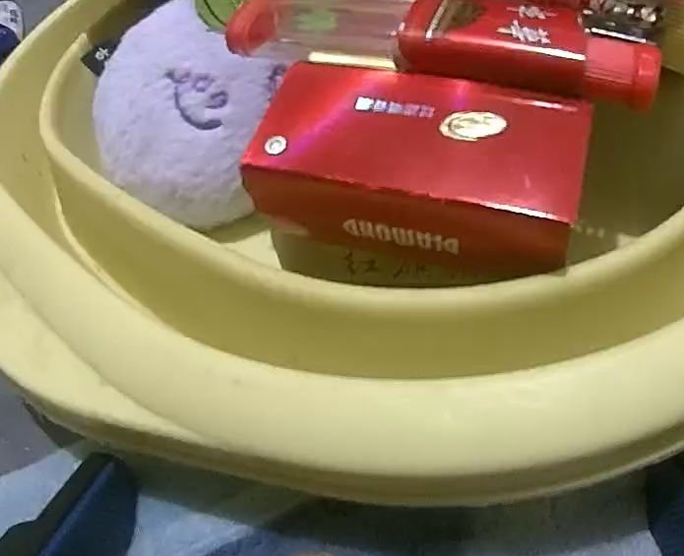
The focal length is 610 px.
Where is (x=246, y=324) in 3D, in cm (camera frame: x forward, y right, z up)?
(10.6, -1.7, -0.8)

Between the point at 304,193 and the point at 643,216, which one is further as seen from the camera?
the point at 643,216

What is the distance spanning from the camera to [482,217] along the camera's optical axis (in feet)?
0.286

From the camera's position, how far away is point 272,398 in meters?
0.080

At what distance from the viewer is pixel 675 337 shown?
0.234 feet

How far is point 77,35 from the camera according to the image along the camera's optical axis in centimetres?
19.1

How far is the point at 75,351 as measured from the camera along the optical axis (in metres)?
0.097

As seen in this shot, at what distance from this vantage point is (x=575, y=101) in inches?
3.61

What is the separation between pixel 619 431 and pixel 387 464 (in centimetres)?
3.0

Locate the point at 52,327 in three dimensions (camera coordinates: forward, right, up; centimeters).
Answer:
(10.1, -5.3, -0.9)

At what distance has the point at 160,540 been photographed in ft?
0.343

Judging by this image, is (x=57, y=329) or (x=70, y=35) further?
(x=70, y=35)

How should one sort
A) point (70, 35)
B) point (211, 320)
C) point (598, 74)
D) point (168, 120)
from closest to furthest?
1. point (598, 74)
2. point (211, 320)
3. point (168, 120)
4. point (70, 35)

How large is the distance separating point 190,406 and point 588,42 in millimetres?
85

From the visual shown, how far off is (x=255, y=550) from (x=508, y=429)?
56 mm

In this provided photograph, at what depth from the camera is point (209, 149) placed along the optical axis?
13.4 cm

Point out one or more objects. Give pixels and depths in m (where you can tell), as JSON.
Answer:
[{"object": "pale yellow oval plastic basin", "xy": [394, 424], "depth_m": 0.074}, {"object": "red clear-capped lighter", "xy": [444, 35]}, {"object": "lilac plush ball", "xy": [175, 109], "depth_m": 0.134}]
